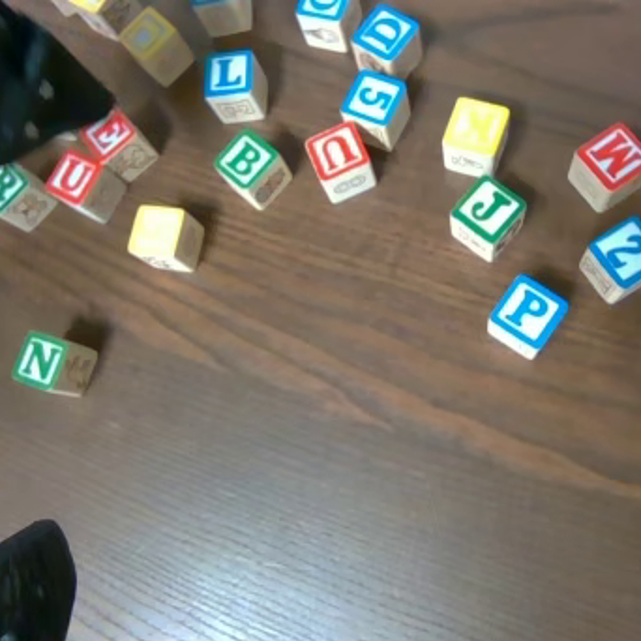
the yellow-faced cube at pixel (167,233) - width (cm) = 4
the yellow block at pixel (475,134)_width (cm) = 3
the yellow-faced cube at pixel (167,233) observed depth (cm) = 35
